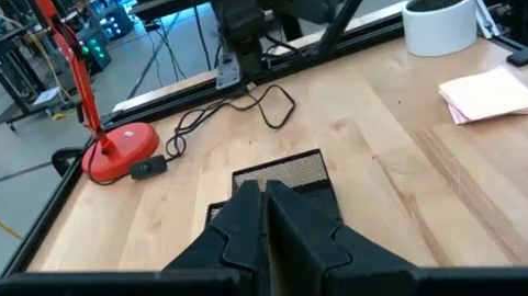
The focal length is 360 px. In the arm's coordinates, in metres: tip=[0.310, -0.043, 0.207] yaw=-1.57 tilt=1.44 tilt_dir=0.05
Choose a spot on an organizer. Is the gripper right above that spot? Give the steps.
Organizer: pixel (294, 166)
Where the gripper would land: below the image
Error right in the image ~ 0.010 m
Error up in the image ~ 0.298 m
Image right, in the arm's axes = (cos(yaw), sin(yaw)) = (cos(-1.57), sin(-1.57)) = (0.001, -1.000)
Image up, in the arm's axes = (-sin(yaw), cos(yaw)) = (1.000, 0.001)
Move = error right * image right + error up * image up = 0.010 * (0.001, -1.000) + 0.298 * (1.000, 0.001) = (0.298, -0.010) m
Target = tip + move = (0.310, -0.043) + (0.298, -0.010) = (0.608, -0.053) m
Length of the move = sqrt(0.298**2 + (-0.010)**2) = 0.298 m
Lined up (within 0.02 m)? 0.298 >= 0.02, so no
